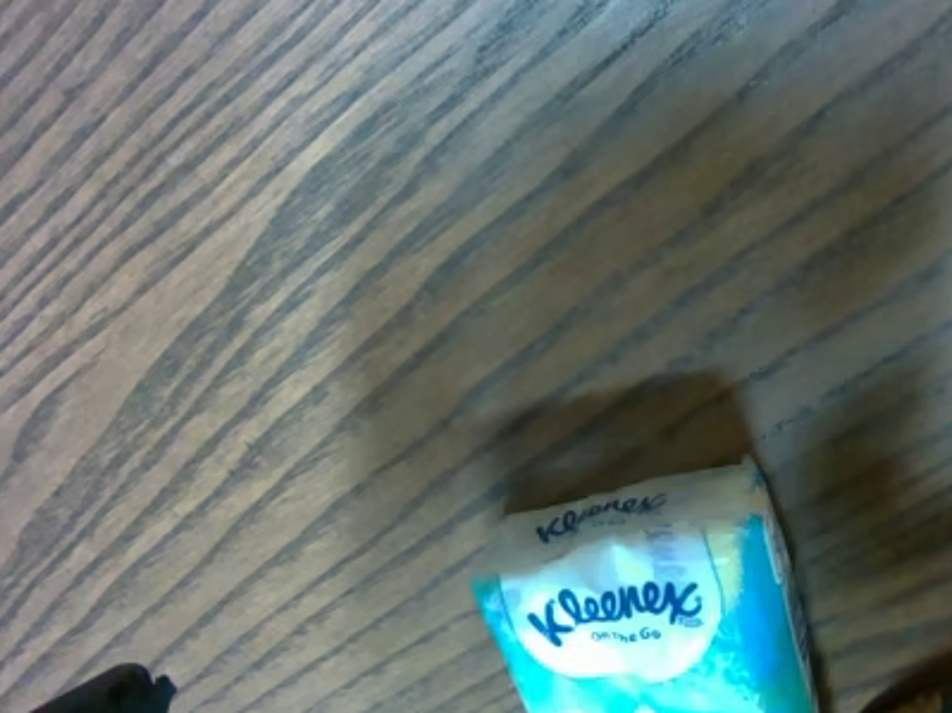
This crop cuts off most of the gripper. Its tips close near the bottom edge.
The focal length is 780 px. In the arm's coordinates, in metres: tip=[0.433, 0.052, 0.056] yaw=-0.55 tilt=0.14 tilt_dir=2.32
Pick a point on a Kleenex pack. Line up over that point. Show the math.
Kleenex pack: at (633, 592)
Where the gripper would land: (600, 551)
Offset right in the picture ~ 0.006 m
Offset up in the picture ~ -0.006 m
Picture right, in the arm's axes = (cos(yaw), sin(yaw)) = (cos(-0.55), sin(-0.55)) = (0.853, -0.523)
Picture up, in the arm's axes = (-sin(yaw), cos(yaw)) = (0.523, 0.853)
Move = offset right * picture right + offset up * picture up = 0.006 * (0.853, -0.523) + (-0.006) * (0.523, 0.853) = (0.002, -0.008) m
New position = tip + move = (0.433, 0.052) + (0.002, -0.008) = (0.435, 0.044) m
Distance to move = sqrt(0.002**2 + (-0.008)**2) = 0.008 m
Lined up before moving (within 0.02 m)? 0.008 < 0.02, so yes
